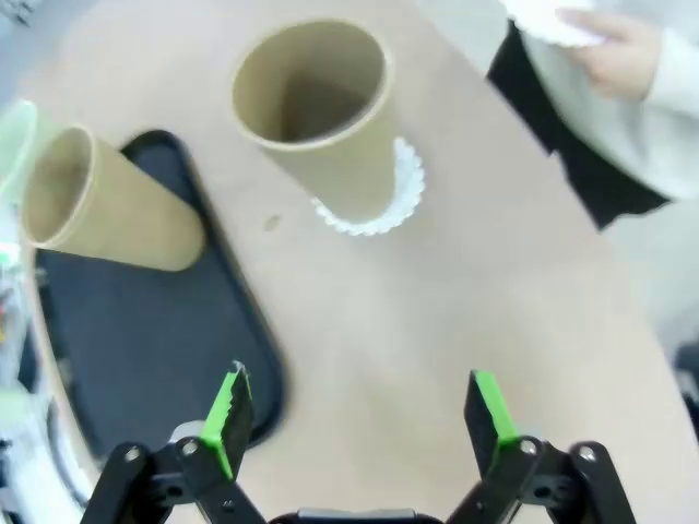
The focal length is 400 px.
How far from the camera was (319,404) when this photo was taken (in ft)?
1.017

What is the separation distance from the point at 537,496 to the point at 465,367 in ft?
0.688

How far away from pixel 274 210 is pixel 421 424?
0.218 metres

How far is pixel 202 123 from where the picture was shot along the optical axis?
14.78 inches

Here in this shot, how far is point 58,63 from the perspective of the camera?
47.9 cm

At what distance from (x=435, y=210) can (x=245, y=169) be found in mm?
179

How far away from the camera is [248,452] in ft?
1.032

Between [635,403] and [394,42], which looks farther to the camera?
[394,42]

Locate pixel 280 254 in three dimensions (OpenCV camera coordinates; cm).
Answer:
(-6.1, -1.7, 33.5)

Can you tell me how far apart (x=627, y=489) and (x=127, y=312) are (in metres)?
0.502

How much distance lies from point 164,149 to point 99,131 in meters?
0.135

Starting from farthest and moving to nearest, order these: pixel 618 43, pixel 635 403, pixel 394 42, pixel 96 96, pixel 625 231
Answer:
pixel 625 231, pixel 96 96, pixel 394 42, pixel 635 403, pixel 618 43

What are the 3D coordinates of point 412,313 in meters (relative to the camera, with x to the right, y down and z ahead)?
(0.047, 0.030, 0.307)

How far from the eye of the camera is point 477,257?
30.4cm

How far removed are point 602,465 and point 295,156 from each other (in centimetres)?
17.1

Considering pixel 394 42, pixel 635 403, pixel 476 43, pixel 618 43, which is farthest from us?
pixel 476 43

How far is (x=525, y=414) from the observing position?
279 millimetres

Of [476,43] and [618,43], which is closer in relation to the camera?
[618,43]

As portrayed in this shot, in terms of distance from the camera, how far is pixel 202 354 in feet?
1.089

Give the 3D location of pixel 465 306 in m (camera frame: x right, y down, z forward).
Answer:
(0.089, 0.024, 0.301)

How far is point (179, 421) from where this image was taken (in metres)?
0.327

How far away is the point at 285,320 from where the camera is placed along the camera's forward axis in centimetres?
32.5

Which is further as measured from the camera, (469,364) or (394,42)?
(394,42)
